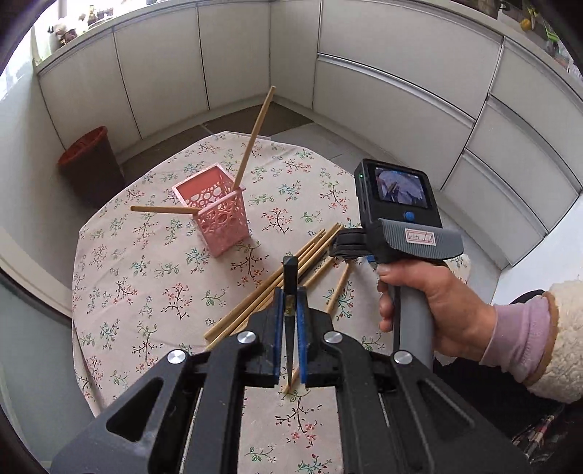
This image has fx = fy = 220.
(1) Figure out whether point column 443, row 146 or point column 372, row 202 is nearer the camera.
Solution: Point column 372, row 202.
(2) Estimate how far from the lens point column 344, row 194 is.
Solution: 41.3 cm.
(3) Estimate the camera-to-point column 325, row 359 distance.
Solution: 7.1 cm.
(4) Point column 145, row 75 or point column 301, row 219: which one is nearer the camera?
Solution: Point column 301, row 219.
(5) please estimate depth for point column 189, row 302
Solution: 28.4 cm.
